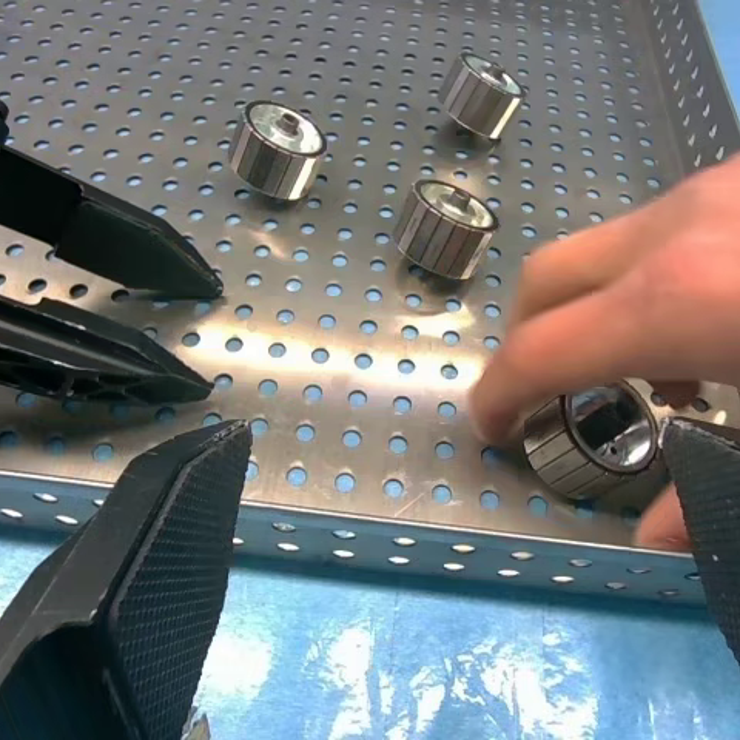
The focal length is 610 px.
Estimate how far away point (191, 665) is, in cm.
7.7
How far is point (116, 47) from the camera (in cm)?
30.2
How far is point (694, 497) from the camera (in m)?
0.10
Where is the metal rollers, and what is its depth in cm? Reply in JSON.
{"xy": [443, 224], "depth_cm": 21.6}
